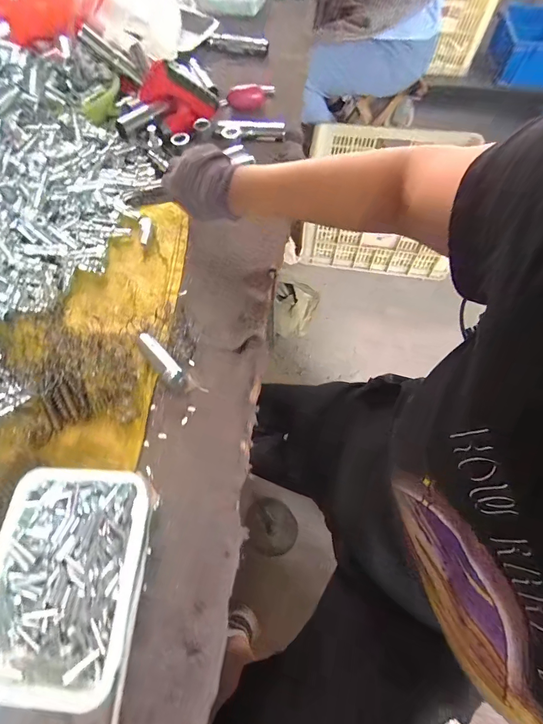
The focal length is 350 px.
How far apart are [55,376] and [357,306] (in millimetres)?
988

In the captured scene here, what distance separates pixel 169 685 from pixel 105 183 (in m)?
0.643

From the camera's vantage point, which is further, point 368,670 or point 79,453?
point 368,670

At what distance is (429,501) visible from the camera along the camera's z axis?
0.251 metres

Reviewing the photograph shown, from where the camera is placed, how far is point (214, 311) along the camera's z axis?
1.538 feet

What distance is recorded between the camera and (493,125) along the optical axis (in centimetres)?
160.4

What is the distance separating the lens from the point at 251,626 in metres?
0.699

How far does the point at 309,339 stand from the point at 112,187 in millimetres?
708

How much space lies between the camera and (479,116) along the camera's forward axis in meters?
1.605

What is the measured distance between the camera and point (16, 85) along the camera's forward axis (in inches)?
22.33

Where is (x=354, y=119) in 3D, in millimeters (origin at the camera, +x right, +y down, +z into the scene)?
(331, -978, 1526)

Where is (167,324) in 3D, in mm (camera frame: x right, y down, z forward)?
(-135, -46, 449)

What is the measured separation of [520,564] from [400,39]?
4.660 feet

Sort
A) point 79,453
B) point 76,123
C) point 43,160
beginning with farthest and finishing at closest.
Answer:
point 76,123, point 43,160, point 79,453

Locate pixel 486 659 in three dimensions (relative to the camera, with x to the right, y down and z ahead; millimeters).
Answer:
(141, 196, 221)

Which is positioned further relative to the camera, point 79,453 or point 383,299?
point 383,299

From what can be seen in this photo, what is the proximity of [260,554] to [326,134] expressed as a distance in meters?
1.302

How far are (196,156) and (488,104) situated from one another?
5.549 ft

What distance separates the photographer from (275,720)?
38.0cm

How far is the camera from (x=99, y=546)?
11.89 inches

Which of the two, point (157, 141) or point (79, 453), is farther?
point (157, 141)

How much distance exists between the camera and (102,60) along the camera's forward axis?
66.7 centimetres

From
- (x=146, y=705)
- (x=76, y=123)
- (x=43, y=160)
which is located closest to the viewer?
(x=146, y=705)
